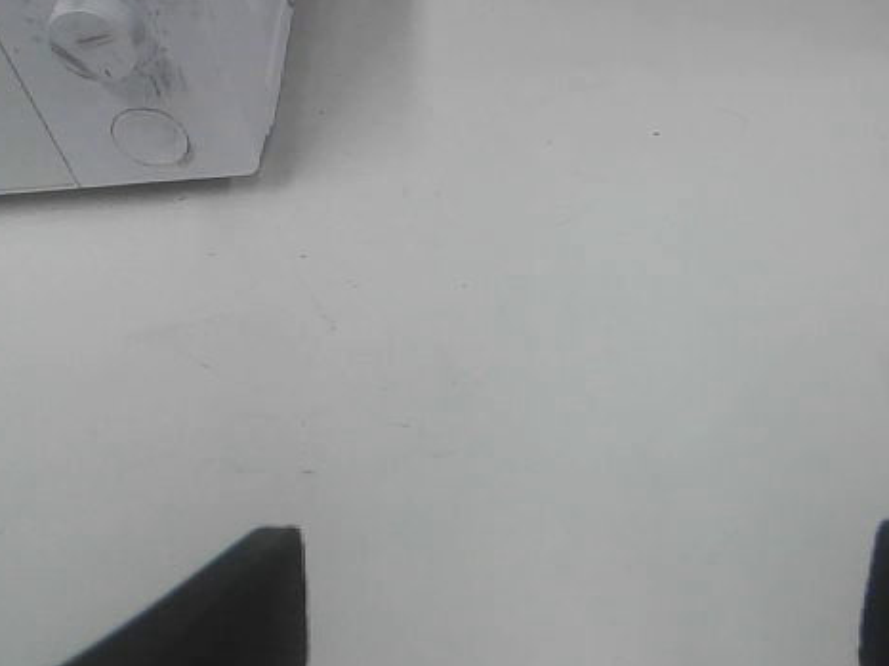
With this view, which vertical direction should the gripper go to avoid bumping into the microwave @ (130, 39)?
Down.
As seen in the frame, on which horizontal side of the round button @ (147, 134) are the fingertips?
Right.
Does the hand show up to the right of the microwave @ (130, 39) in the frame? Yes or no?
Yes.
